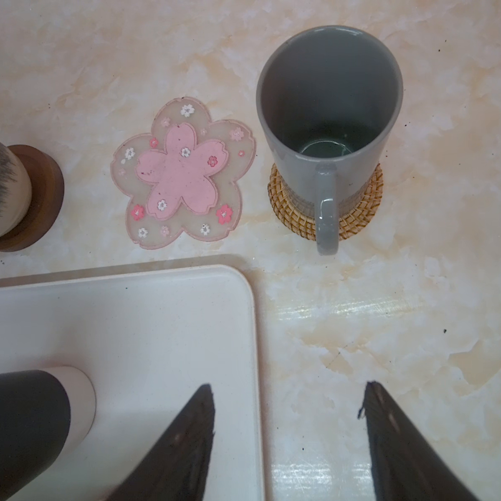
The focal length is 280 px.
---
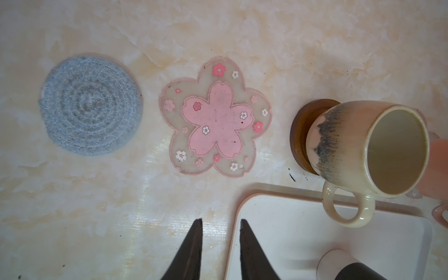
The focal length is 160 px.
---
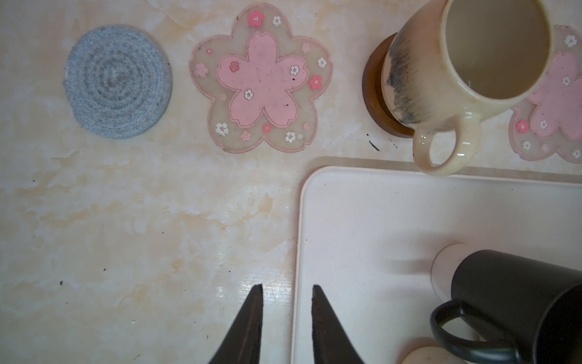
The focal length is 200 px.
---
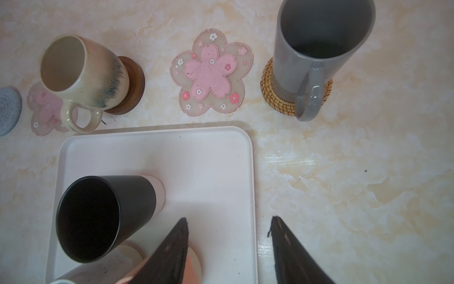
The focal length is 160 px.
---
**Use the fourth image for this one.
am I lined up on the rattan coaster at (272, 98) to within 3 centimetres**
No

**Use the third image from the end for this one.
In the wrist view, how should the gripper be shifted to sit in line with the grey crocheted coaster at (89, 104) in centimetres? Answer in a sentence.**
To face the grey crocheted coaster at (89, 104) head-on, the hand should translate 15 centimetres to the left and 4 centimetres up.

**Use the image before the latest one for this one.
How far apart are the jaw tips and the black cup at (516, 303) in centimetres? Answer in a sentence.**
From the end effector fingertips to the black cup at (516, 303) it is 18 centimetres.

